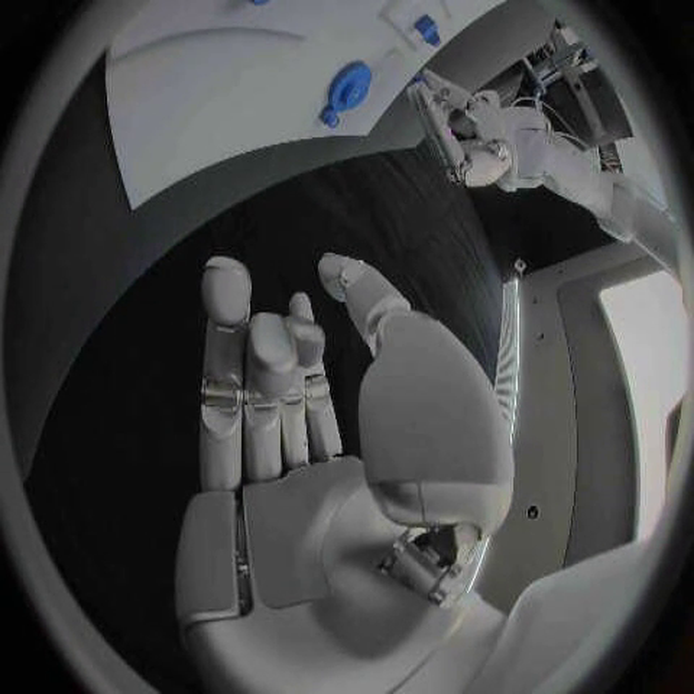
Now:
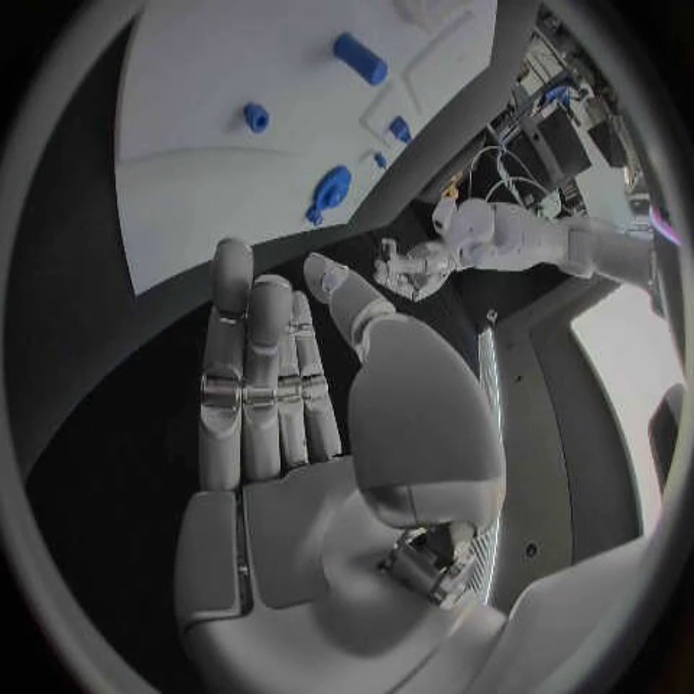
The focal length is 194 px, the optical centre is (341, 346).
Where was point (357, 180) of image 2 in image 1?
[379, 81]
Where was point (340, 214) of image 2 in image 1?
[359, 121]
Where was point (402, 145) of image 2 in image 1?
[430, 49]
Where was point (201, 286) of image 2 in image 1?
[206, 197]
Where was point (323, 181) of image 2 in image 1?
[339, 75]
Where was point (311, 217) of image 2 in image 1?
[326, 119]
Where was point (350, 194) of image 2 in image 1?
[371, 97]
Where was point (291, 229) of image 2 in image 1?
[303, 131]
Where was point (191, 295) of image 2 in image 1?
[195, 207]
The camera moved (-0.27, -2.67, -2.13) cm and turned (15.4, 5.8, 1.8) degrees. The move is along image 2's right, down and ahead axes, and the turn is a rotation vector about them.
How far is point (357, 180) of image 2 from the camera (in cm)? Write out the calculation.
In image 1: (379, 81)
Lens distortion: too large to triangulate
Estimated depth ~ 27.1 cm
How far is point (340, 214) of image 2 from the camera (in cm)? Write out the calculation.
In image 1: (359, 121)
Lens distortion: too large to triangulate
Estimated depth ~ 34.2 cm
